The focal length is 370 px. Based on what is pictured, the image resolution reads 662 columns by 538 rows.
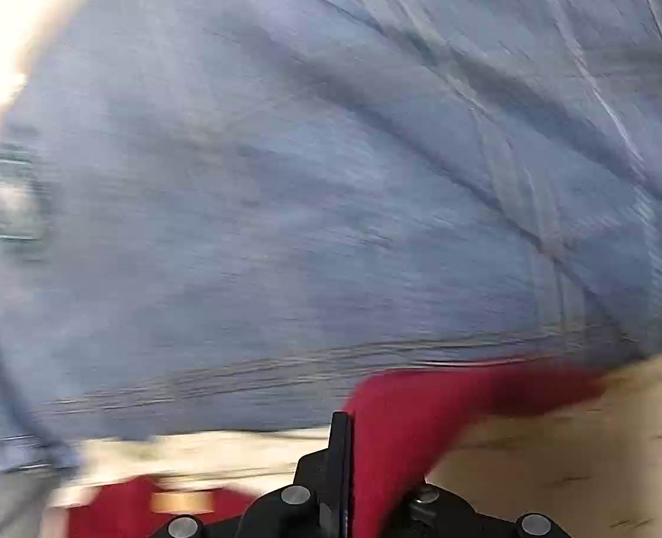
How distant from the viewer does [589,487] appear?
0.134m

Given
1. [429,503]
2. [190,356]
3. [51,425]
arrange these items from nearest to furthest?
1. [429,503]
2. [190,356]
3. [51,425]

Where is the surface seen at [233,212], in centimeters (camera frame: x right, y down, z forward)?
(-5.4, -3.2, 19.7)

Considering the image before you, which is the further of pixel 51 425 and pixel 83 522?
pixel 51 425

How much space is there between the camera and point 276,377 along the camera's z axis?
0.233m

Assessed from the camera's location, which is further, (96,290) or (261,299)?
(96,290)

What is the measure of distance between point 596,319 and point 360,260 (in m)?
0.131

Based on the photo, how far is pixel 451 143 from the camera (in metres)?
0.148

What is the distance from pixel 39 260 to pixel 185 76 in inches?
9.18

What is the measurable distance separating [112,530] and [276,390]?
0.253 metres

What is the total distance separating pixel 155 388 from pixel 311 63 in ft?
0.884

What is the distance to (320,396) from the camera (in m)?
0.233

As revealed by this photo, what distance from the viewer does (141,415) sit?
0.975 feet

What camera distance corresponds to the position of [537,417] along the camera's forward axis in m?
0.185

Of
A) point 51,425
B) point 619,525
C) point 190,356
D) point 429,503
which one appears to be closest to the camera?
point 429,503

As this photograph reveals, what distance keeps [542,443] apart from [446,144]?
0.175 metres

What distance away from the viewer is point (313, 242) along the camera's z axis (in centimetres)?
18.9

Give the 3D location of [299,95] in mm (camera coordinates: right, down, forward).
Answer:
(-16, -84, 161)

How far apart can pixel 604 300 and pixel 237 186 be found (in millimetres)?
203

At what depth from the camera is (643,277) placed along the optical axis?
139mm

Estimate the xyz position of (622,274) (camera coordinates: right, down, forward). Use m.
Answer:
(0.146, -0.004, 0.141)

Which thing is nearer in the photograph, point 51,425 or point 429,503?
point 429,503

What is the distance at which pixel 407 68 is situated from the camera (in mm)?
141
